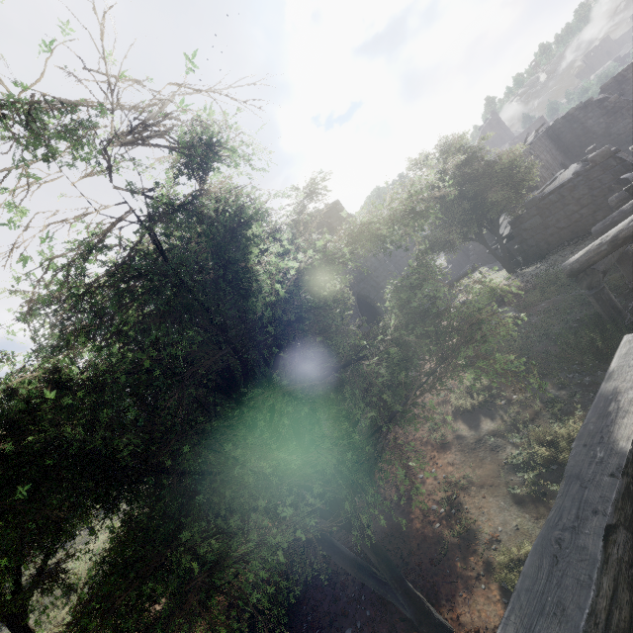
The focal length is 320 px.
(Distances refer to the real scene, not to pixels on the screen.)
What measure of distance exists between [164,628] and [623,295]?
12.7 meters

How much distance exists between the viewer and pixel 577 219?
45.9 feet

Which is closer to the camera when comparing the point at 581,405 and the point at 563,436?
the point at 563,436

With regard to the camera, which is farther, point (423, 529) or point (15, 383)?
point (423, 529)

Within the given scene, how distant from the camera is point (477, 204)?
1400cm

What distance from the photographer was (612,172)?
12430 millimetres

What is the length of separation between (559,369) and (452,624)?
238 inches

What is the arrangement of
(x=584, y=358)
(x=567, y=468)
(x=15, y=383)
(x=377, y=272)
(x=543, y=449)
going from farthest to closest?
(x=377, y=272)
(x=584, y=358)
(x=543, y=449)
(x=15, y=383)
(x=567, y=468)

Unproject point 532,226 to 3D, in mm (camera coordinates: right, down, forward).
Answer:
(10413, -4361, 15250)

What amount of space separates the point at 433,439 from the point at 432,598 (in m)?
3.27

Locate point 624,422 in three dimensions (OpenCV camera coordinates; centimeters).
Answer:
(246, 85, 252)

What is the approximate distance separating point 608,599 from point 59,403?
390 cm

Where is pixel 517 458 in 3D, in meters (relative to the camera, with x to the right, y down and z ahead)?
(3.99, 2.81, 6.27)

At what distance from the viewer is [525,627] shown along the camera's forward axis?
1.83 m

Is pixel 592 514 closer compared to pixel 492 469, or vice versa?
pixel 592 514

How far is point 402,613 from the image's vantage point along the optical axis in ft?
16.9

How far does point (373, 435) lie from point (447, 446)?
473 centimetres

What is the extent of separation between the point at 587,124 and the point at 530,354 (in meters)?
29.5

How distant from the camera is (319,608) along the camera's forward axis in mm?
6004

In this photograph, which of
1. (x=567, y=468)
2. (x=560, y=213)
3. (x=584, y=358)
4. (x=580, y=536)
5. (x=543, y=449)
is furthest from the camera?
(x=560, y=213)

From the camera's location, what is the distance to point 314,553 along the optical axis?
7.04 metres

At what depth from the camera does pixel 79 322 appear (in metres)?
1.93

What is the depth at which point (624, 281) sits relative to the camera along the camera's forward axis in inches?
379
